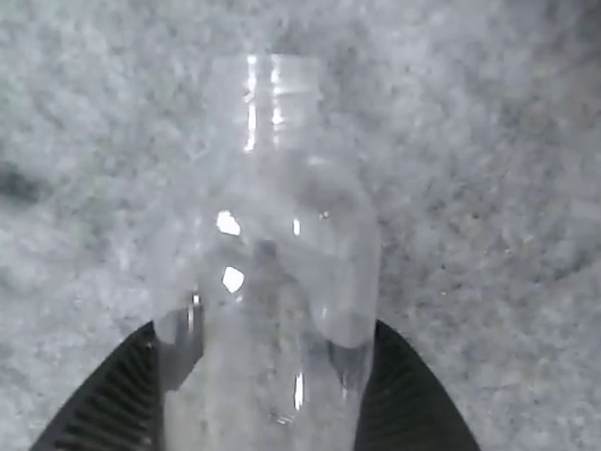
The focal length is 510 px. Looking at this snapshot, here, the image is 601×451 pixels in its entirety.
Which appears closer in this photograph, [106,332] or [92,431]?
[92,431]

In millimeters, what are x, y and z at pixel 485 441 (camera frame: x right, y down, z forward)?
(48, 56, 132)

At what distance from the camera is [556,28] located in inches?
4.07

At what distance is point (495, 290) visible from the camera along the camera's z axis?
11.9cm

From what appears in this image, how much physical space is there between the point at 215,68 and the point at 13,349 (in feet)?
0.265

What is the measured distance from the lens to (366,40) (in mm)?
103

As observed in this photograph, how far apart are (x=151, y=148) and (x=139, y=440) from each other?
0.188 feet

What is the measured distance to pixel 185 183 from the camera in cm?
11.0

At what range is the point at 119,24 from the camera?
101 mm

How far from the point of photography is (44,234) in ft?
0.368

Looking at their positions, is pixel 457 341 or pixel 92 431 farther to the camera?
pixel 457 341

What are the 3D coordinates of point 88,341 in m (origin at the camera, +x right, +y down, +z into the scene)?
(-0.050, 0.027, 0.120)

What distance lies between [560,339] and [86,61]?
122 millimetres

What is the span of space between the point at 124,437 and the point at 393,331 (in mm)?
64

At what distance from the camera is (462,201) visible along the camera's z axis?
0.371 ft

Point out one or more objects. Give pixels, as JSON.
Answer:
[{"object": "open bottle", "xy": [276, 228]}]

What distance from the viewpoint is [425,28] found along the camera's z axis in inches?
4.05
